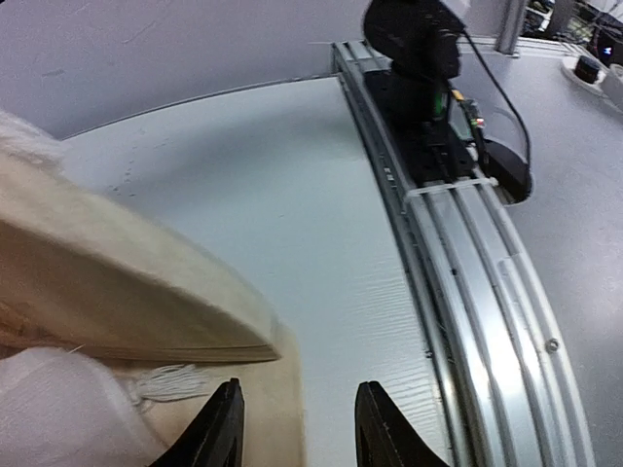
Operator: I want to know how far the surface at [350, 270] is from the camera. Report lengths in meters. Tell me briefly.
Robot: The camera is 0.272 m from the surface at [350, 270].
Operator: Straight-line distance, the surface at [193, 231] to the surface at [498, 59], in meters? Tell me briefly.
Robot: I get 0.529 m.
Operator: How far back from the lens is the surface at [193, 231], in meters? Tell me briefly.
Robot: Close to 0.312 m.
Operator: Is it the surface at [471, 54] or the surface at [122, 202] that's closer to the camera? Tell me briefly.
Robot: Going with the surface at [122, 202].
